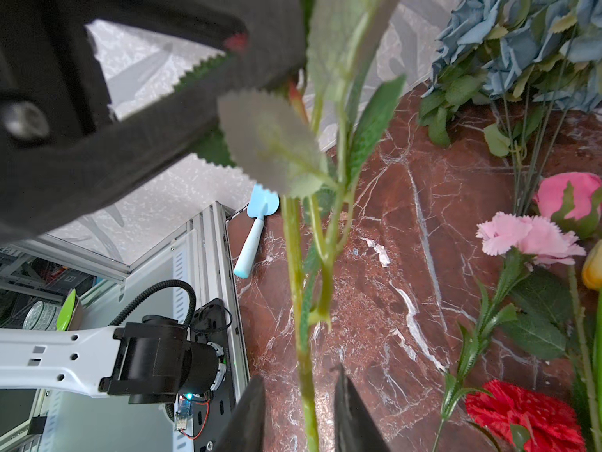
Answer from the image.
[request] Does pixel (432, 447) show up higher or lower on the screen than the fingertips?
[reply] lower
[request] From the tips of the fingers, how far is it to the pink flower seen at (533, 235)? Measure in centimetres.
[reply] ~23 centimeters
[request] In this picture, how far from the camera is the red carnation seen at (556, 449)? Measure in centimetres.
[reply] ~18 centimeters
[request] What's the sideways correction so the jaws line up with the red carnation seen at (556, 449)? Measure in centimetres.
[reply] right by 17 centimeters
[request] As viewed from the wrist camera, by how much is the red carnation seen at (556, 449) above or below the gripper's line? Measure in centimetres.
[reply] down by 11 centimeters
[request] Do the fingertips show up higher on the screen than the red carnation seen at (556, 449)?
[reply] yes
